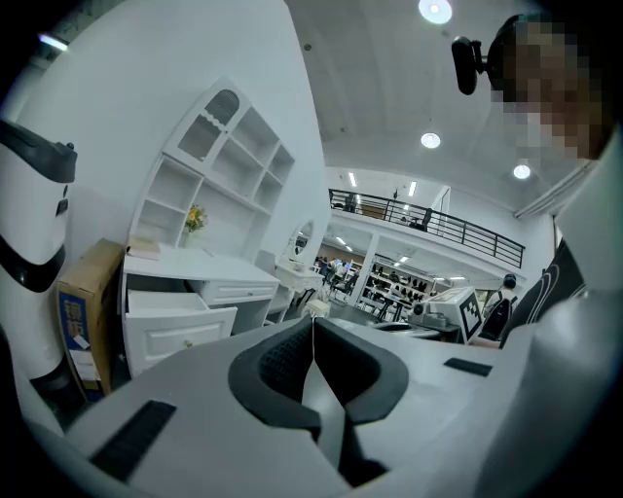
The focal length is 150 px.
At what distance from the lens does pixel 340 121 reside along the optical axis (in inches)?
161.59

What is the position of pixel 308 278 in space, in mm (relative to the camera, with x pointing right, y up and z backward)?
(-64, -476, -2211)

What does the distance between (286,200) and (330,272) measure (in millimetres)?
3829

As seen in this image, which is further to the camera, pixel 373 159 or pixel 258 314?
pixel 373 159

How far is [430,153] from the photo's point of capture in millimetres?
3657

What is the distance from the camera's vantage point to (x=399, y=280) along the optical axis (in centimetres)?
438.2

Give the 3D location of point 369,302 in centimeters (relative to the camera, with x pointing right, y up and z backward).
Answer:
(186.8, -178.4, -446.4)

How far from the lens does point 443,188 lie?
443.3 centimetres

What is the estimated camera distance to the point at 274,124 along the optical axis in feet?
4.238

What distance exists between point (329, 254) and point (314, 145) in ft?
14.401

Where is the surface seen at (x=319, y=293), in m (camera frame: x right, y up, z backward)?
(0.148, -0.901, -2.813)

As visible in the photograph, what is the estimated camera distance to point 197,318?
0.397 metres

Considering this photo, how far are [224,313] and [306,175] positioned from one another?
83.64 inches

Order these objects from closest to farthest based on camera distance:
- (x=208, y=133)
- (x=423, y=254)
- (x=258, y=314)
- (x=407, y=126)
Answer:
1. (x=208, y=133)
2. (x=258, y=314)
3. (x=407, y=126)
4. (x=423, y=254)

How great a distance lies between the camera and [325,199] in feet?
9.488

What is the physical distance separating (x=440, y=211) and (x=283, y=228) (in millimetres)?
6439

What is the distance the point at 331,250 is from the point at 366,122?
16.011ft

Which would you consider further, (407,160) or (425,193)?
(425,193)

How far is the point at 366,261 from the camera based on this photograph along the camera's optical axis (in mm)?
4600

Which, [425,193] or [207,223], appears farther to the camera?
[425,193]

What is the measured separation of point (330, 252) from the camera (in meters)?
5.940

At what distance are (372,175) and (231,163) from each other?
232.90 inches

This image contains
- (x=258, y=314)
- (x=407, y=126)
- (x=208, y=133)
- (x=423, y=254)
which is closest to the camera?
(x=208, y=133)
